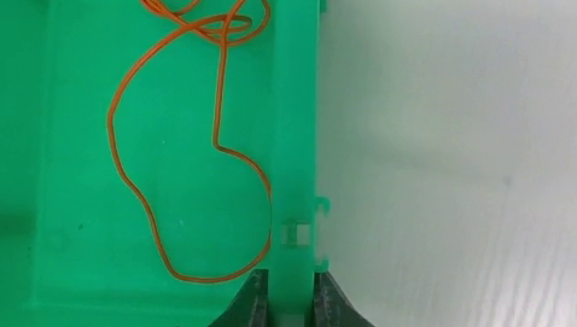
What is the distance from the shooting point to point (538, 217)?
17.9 cm

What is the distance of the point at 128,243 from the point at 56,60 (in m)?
0.078

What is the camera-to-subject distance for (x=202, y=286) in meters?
0.197

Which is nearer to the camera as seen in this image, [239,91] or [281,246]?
[281,246]

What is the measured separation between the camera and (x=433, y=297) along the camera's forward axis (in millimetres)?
186

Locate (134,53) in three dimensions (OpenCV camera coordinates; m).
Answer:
(-0.061, -0.043, 0.212)

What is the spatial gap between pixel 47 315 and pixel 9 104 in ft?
0.253

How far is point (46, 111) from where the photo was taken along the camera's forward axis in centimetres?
20.9

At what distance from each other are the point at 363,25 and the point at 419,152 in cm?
5.3

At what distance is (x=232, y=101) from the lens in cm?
20.3

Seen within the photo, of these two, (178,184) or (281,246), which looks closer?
(281,246)

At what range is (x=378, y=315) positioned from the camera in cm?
19.1

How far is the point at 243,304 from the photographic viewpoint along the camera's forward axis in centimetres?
11.1

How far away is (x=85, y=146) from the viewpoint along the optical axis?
0.209m

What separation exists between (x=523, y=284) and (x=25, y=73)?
19.8cm

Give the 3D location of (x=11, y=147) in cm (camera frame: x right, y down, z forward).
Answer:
(-10.1, -0.5, 19.2)

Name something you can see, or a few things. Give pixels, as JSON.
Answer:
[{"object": "thin orange wire", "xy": [225, 42]}]

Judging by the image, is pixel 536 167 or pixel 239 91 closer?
pixel 536 167
